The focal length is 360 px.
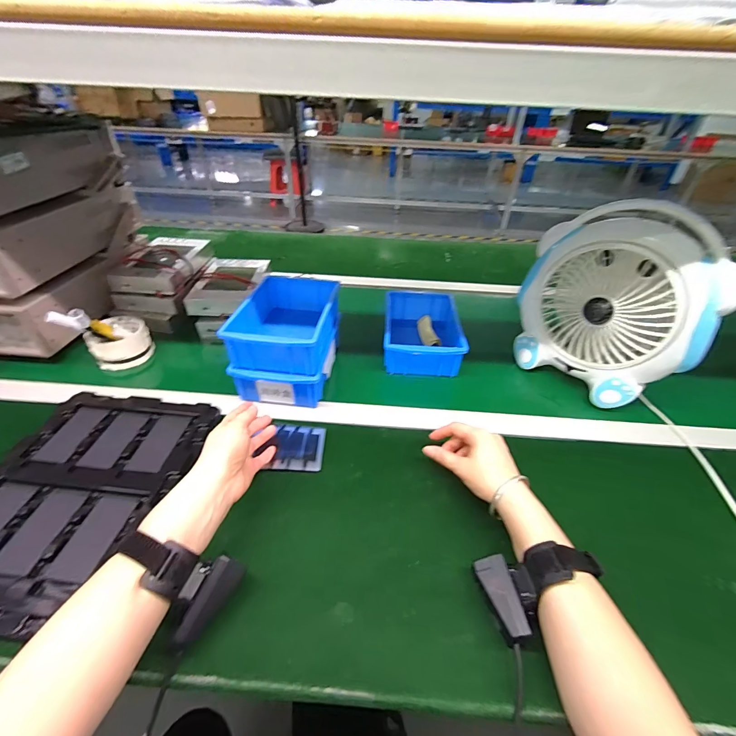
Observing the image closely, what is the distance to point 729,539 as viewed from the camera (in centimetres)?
42.8

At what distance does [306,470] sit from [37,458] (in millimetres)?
318

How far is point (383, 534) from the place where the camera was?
1.338ft

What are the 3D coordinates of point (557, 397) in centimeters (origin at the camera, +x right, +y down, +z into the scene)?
(33.9, 5.3, 64.0)

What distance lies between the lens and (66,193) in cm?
61.9

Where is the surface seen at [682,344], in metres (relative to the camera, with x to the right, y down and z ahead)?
(0.438, -0.033, 0.498)

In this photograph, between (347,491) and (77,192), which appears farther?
(77,192)

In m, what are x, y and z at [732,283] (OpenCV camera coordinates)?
(0.460, -0.107, 0.451)

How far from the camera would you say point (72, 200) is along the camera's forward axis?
61.9 centimetres

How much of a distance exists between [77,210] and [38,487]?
47.5 centimetres

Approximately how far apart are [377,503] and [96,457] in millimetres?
350

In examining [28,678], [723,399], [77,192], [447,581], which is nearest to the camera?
[28,678]

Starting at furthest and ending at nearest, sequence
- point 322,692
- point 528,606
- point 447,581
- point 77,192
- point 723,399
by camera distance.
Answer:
point 723,399 → point 77,192 → point 447,581 → point 528,606 → point 322,692

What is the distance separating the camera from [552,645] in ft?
0.997

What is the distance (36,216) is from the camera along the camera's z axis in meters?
0.549

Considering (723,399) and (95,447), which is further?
(723,399)

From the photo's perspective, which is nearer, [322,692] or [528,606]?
[322,692]

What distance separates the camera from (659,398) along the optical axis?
136.8cm

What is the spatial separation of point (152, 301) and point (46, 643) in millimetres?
583

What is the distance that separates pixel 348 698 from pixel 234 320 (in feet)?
1.453

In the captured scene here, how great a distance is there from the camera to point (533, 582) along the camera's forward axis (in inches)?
12.88

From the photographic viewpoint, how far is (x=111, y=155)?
693 mm

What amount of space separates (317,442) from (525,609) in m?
0.294
